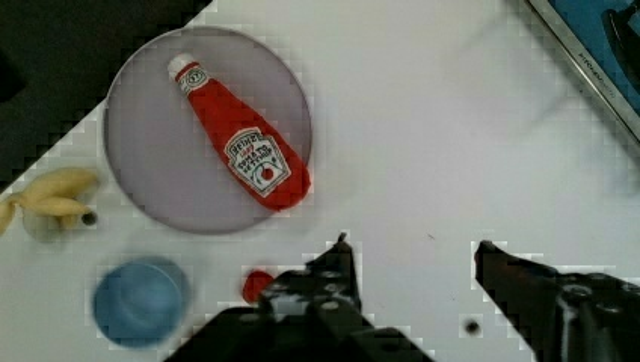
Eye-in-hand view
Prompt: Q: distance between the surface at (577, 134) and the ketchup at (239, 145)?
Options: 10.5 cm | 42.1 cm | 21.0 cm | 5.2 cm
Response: 42.1 cm

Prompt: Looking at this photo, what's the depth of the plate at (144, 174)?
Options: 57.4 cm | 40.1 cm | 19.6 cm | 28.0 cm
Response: 57.4 cm

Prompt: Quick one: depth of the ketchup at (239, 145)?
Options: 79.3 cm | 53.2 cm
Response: 53.2 cm

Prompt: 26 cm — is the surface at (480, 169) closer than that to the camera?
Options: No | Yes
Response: No

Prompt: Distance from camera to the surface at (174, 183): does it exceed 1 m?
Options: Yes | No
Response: No

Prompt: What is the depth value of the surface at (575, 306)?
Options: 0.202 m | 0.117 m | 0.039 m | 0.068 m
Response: 0.117 m

